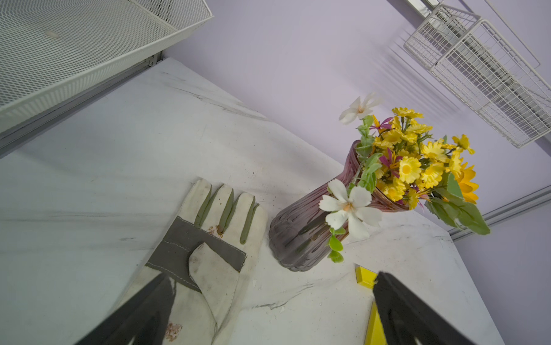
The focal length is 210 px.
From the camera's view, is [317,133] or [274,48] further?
[317,133]

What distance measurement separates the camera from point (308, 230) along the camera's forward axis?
0.31 m

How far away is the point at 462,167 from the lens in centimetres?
22.3

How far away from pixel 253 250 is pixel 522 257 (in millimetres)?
883

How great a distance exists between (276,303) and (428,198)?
0.25m

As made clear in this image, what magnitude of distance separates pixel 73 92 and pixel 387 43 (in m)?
0.56

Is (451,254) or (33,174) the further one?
(451,254)

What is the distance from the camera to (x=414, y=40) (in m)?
0.44

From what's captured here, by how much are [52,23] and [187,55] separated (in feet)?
1.06

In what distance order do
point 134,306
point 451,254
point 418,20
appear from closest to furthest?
point 134,306, point 418,20, point 451,254

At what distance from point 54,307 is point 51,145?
199 millimetres

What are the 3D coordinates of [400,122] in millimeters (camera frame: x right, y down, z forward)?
(146, -54, 239)

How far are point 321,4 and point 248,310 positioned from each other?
21.82 inches

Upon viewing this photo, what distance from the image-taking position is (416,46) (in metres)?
0.44

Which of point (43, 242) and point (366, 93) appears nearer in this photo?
point (43, 242)

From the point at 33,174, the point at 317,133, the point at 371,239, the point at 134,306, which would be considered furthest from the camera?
the point at 317,133

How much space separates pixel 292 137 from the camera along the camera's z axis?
0.61 m

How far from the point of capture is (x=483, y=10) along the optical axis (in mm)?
395

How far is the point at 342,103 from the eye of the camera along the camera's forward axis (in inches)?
22.05

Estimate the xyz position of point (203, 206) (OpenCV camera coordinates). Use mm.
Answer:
(-118, 51, 341)

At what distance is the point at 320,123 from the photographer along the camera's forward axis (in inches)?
23.78

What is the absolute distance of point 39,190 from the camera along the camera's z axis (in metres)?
0.25

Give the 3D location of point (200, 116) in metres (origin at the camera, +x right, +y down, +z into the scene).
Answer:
(-0.169, -0.118, 0.466)
